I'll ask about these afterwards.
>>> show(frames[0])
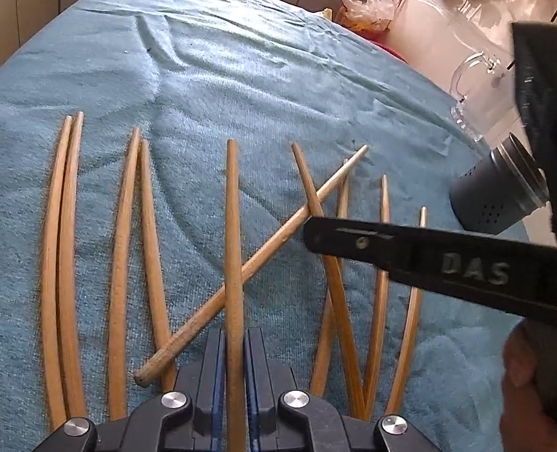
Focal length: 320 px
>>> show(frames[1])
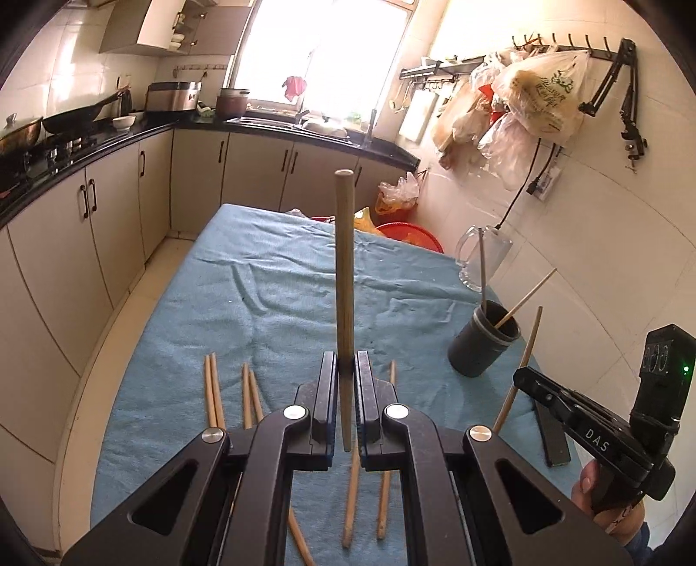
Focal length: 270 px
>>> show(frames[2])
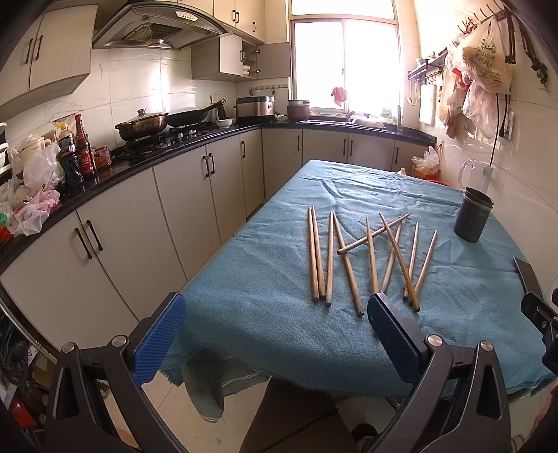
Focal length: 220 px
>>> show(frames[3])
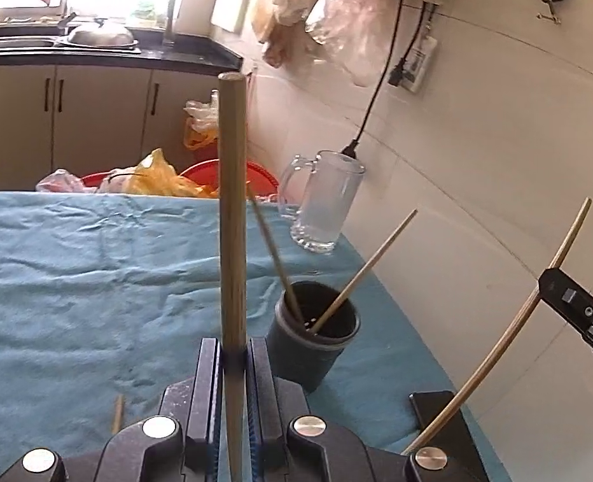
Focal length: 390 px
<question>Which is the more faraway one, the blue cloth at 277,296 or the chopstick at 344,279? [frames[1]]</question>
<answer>The blue cloth.</answer>
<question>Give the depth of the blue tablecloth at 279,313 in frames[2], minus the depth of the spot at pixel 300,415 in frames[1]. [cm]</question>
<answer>14.7cm.</answer>
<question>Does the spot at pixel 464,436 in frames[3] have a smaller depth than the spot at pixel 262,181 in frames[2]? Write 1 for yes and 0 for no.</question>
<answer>1</answer>
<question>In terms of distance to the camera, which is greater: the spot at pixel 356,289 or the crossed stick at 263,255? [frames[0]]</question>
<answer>The spot at pixel 356,289.</answer>
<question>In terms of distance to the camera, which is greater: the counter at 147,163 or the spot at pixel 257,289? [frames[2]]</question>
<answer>The counter at 147,163.</answer>
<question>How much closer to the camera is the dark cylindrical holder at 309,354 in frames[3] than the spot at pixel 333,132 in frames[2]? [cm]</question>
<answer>112.8cm.</answer>
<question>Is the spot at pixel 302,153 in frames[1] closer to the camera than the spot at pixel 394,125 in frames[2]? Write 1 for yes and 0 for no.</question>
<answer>1</answer>
